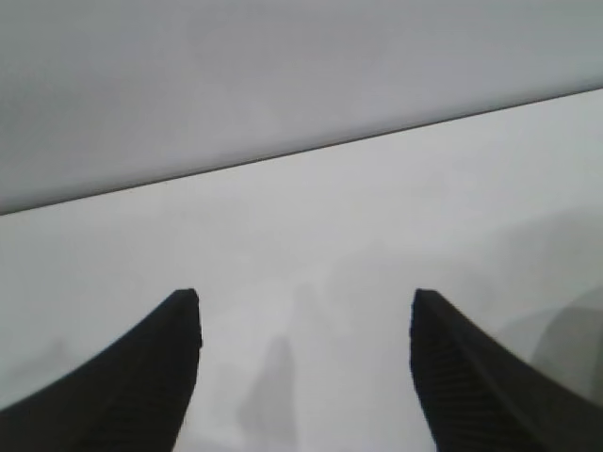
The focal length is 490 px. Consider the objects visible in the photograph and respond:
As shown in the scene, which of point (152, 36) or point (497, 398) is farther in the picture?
point (152, 36)

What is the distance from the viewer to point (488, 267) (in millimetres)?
295

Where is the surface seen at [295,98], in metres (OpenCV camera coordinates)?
(-0.007, -0.067, 0.285)

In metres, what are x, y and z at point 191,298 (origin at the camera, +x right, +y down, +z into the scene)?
(-0.027, 0.020, 0.112)

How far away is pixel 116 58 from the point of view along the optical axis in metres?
0.215

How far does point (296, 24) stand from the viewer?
0.757 ft

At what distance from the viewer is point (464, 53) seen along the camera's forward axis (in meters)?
0.298

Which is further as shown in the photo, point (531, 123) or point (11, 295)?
point (531, 123)

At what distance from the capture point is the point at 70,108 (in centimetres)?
23.5

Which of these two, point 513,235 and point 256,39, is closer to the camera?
point 256,39

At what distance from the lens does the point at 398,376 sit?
26.1 centimetres

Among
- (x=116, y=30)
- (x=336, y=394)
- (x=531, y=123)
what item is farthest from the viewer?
(x=531, y=123)

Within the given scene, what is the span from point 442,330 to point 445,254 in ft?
0.665

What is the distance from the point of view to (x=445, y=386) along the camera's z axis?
3.91 inches

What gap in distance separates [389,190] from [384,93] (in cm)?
6.2

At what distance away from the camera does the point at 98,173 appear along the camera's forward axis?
286mm

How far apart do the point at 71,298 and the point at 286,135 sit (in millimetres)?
157

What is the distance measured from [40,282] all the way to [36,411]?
0.677 feet

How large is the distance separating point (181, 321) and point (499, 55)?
0.935 ft

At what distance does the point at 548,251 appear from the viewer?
0.997 ft

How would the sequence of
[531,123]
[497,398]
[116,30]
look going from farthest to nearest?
[531,123] → [116,30] → [497,398]

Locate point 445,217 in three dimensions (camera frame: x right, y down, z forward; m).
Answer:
(0.087, 0.004, 0.307)

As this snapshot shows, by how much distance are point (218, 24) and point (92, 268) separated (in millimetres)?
142
